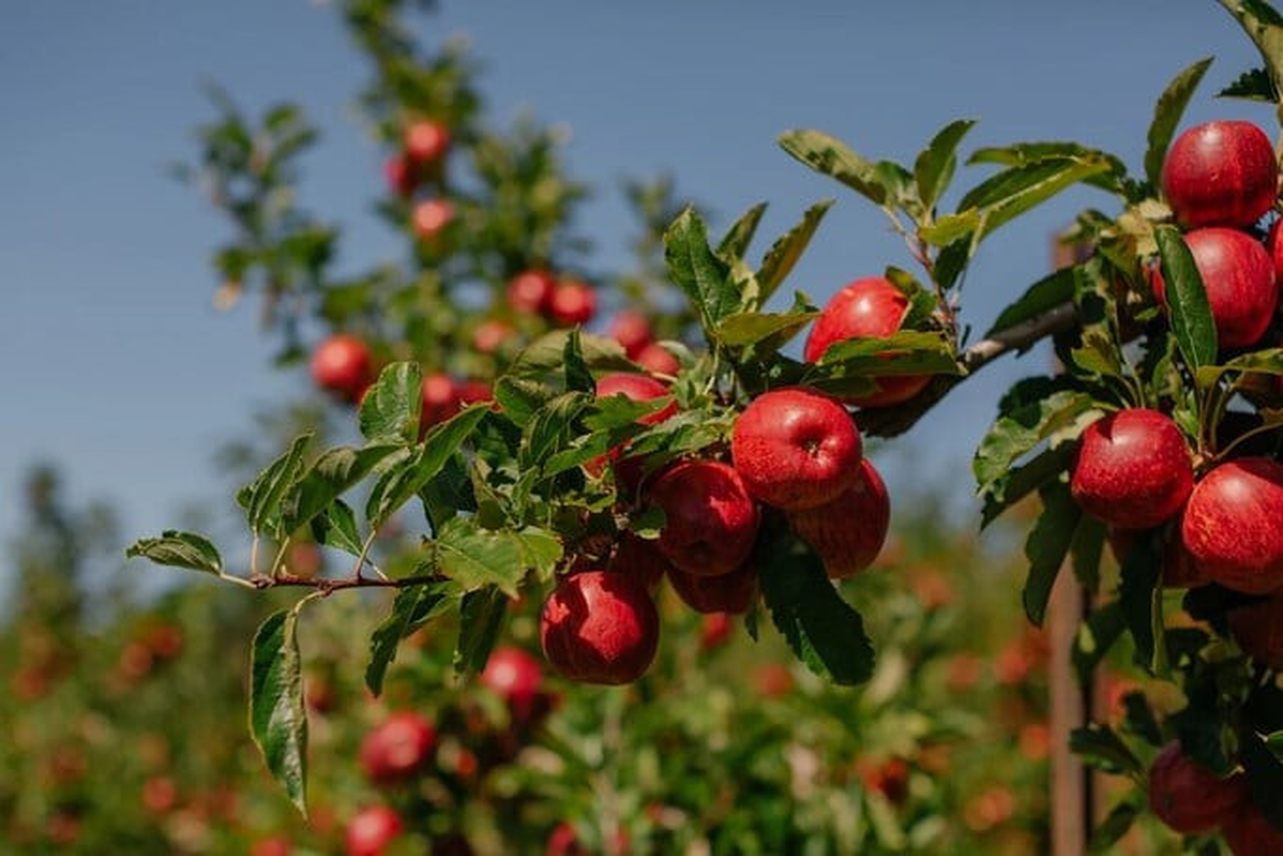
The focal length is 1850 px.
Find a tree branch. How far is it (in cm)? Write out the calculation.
Position in the image: (970, 364)
Edge pixels: (865, 432), (1072, 304)
Span in the image = √((1072 − 865)² + (432 − 304)²) = 243 px
Actual span ≈ 14.6 cm
Distance from the camera = focal length × actual span ÷ span in the image = 1850 × 14.6 ÷ 243 = 111.2 cm
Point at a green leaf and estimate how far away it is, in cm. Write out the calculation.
Position in the image: (280, 704)
Edge pixels: (270, 615), (304, 815)
Span in the image = √((304 − 270)² + (815 − 615)²) = 203 px
Actual span ≈ 10.3 cm
Distance from the camera = focal length × actual span ÷ span in the image = 1850 × 10.3 ÷ 203 = 93.9 cm
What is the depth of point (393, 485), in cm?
97.1
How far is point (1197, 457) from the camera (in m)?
1.04
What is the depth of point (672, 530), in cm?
98.9
